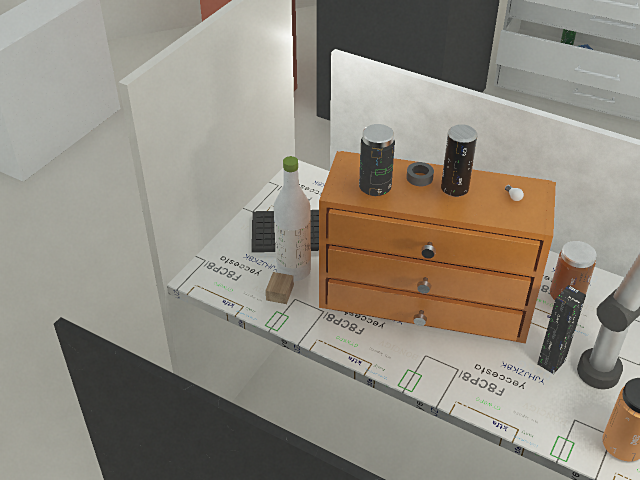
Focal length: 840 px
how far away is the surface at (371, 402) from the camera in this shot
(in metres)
2.36
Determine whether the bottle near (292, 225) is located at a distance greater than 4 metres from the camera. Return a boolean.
false
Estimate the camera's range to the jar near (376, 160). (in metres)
1.52
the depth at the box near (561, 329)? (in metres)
1.57
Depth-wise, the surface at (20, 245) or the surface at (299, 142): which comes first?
surface at (20, 245)
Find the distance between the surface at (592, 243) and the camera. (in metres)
2.13
